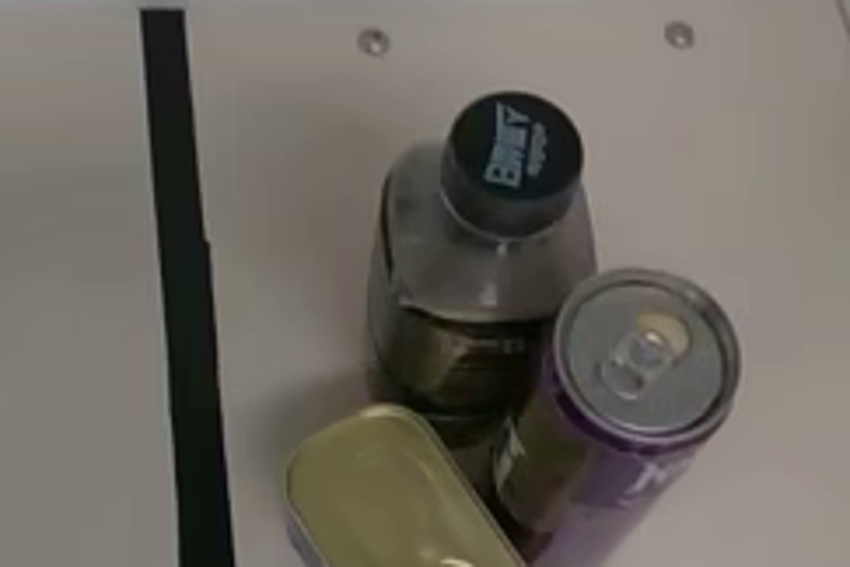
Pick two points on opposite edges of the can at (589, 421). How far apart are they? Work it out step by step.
Real span ~ 4.7 cm
Endpoints: (534, 395), (686, 467)
Apparent span = sqrt((686 - 534)**2 + (467 - 395)**2) = 168 px
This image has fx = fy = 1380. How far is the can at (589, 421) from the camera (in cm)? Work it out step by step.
Depth = focal length * real span / apparent span = 1380 * 4.7 / 168 = 38.6 cm
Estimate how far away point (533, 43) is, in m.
0.61
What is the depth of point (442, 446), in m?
0.47
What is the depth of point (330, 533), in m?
0.46
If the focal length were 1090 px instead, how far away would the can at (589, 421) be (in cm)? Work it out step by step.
Depth = focal length * real span / apparent span = 1090 * 4.7 / 168 = 30.5 cm
